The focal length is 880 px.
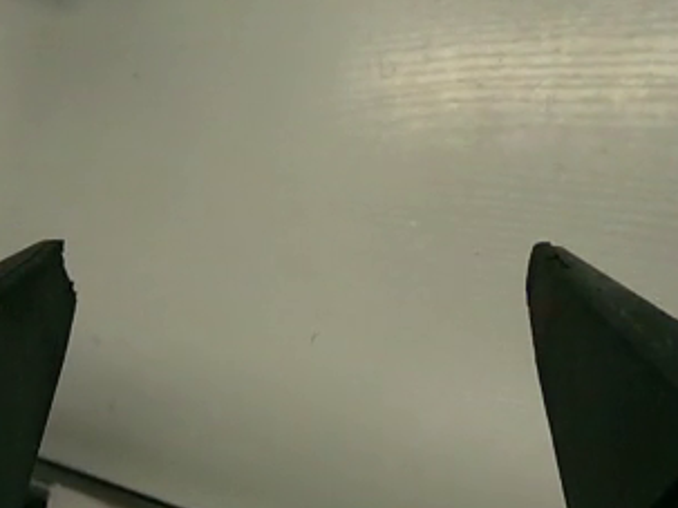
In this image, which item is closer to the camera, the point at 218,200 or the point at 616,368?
the point at 616,368

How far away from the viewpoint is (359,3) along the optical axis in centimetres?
39.5

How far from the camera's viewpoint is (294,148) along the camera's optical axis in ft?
1.40

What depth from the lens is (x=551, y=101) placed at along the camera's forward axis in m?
0.35

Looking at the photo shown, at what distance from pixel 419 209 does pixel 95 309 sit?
232 millimetres

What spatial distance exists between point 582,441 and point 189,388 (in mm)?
390

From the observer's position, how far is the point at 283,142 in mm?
430

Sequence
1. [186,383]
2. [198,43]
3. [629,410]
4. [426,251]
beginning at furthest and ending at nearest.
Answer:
[186,383]
[198,43]
[426,251]
[629,410]

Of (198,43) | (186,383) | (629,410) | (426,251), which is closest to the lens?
(629,410)

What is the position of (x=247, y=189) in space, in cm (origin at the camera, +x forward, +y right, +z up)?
(44.8, -4.7, 3.4)

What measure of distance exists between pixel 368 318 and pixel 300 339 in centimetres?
4.2

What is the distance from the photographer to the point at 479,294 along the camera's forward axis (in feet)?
1.25

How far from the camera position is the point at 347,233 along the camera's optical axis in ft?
1.36

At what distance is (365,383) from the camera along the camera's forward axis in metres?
0.42

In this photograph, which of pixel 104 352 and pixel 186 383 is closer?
pixel 186 383

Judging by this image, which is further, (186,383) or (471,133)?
(186,383)

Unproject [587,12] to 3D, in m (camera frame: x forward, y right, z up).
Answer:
(0.336, 0.097, 0.095)

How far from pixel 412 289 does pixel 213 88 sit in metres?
0.15

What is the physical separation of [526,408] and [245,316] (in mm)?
155

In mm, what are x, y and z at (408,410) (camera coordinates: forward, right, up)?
(410, 31, -70)

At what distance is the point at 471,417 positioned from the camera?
39.2 cm

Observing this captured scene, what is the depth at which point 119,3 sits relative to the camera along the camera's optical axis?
0.48 metres

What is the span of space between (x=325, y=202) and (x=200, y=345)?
117 millimetres
